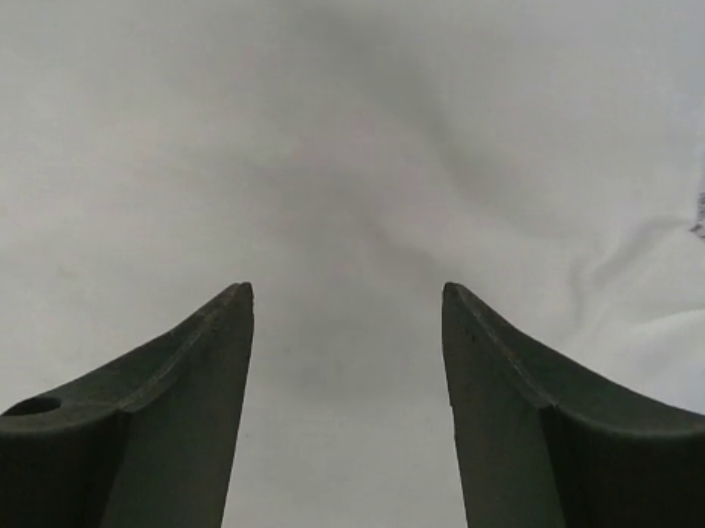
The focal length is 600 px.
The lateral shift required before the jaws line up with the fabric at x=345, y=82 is one millimetre to the left.
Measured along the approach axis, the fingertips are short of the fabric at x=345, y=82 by eighty-two millimetres.
